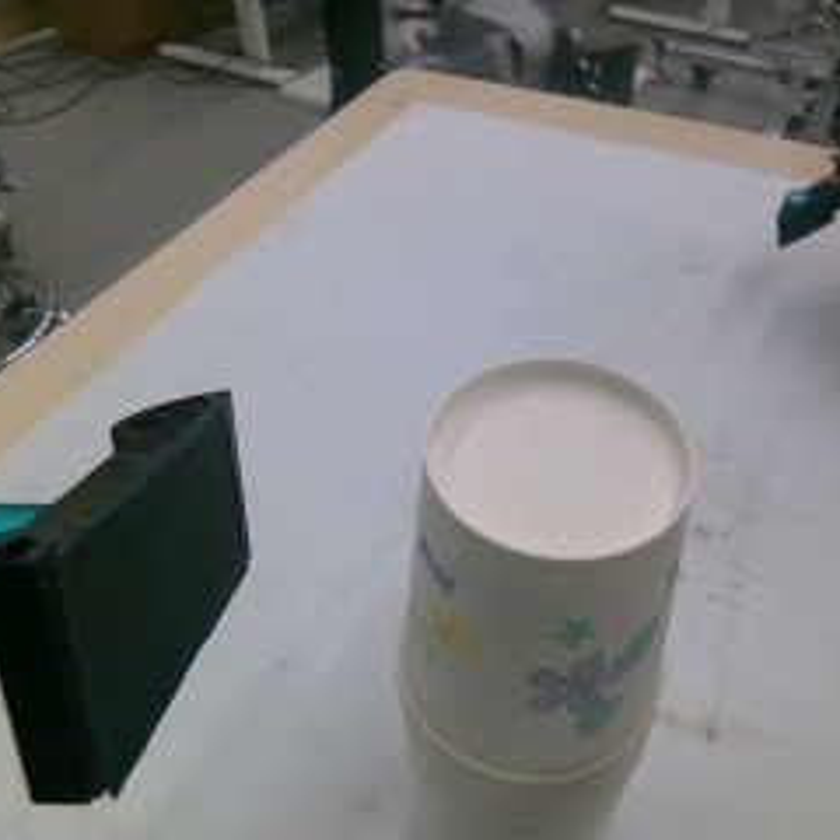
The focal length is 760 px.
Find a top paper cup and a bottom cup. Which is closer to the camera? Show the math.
Top paper cup: at (554, 488), depth ≈ 14.5 cm
Bottom cup: at (477, 803), depth ≈ 20.1 cm
Compare the depths: 14.5 < 20.1
Closer to the camera: top paper cup
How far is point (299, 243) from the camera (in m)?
0.526
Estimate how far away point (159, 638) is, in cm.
7.8
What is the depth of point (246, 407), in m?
0.411
